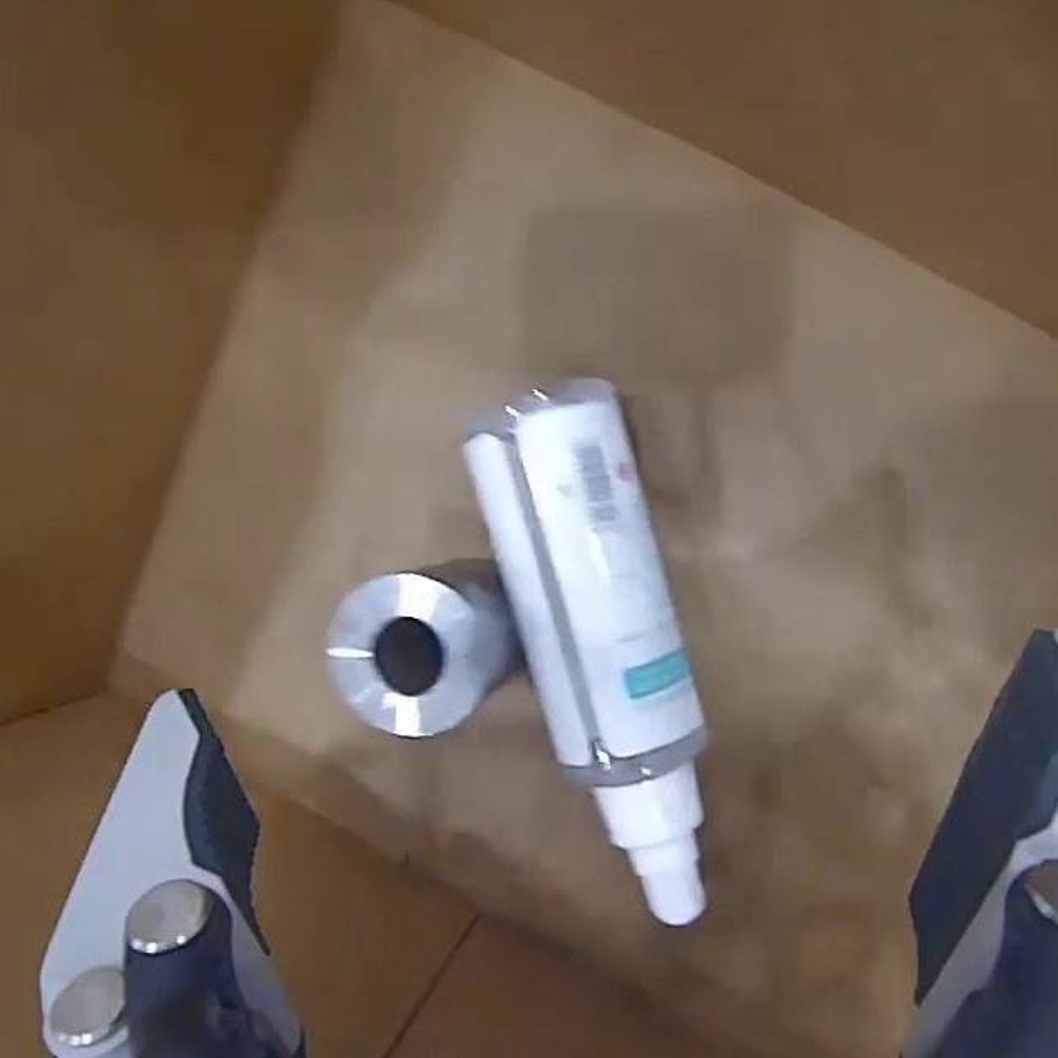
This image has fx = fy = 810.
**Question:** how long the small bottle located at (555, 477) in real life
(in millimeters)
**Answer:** roughly 144 millimeters

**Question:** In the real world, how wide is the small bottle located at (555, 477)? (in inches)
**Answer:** roughly 1.5 inches

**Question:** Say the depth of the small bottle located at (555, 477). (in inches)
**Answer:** roughly 7.5 inches

